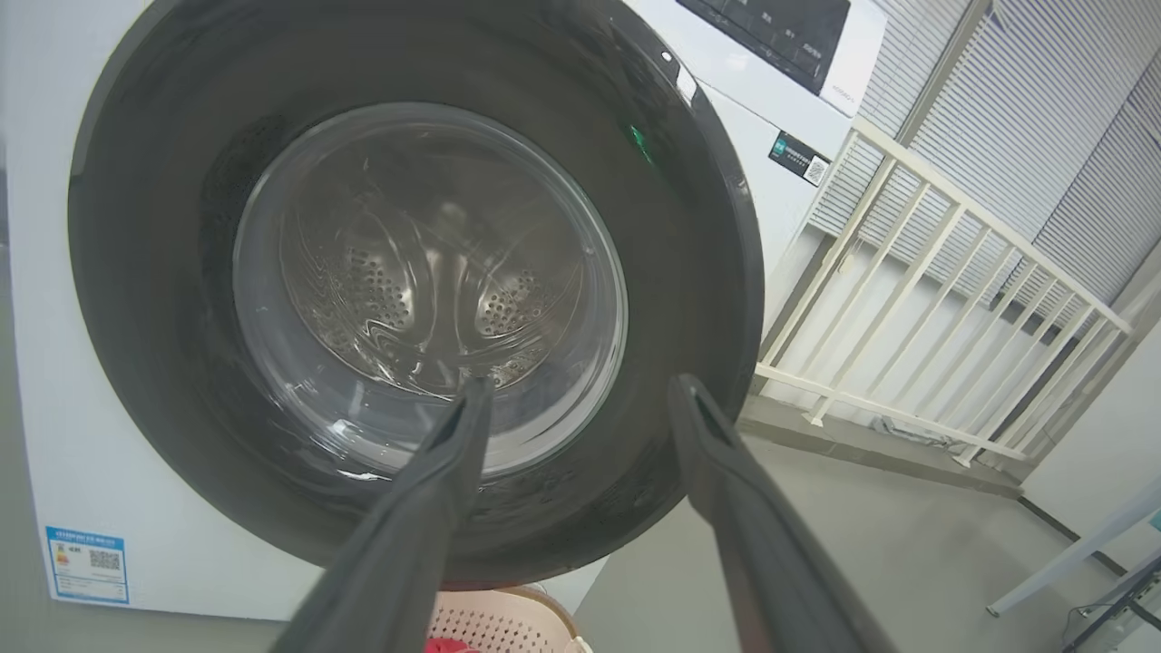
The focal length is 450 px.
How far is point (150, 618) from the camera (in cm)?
44.9
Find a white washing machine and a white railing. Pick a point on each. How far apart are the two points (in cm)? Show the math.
White washing machine: at (287, 264), depth: about 35.4 cm
White railing: at (941, 368), depth: about 166.0 cm
Difference in the image plane: about 162.2 cm
Depth difference = 166.0 - 35.4 = 130.6 cm
Distance = sqrt(difference in the image plane^2 + depth difference^2) = sqrt(162.2^2 + 130.6^2) = 208.2 cm
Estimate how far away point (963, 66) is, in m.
1.248
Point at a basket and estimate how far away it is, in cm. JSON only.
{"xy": [510, 619], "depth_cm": 51.4}
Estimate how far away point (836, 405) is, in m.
1.662
